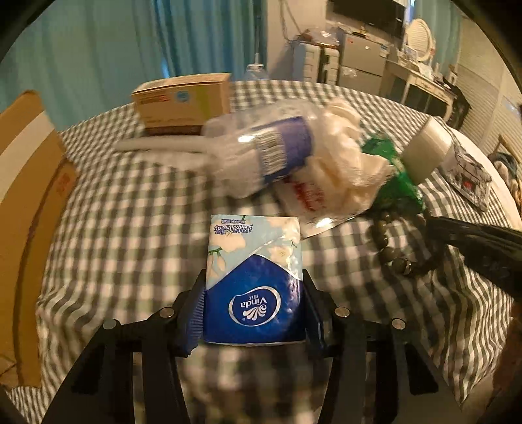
On a mirror-reversed display of this view, which side of the green wrapper would the tissue pack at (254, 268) show up on, right or left?
[A] right
[B] left
=> [A]
When the wrist drifts right in the image from above the tissue pack, is it going away from or toward the green wrapper?
[A] toward
[B] away from
=> [A]
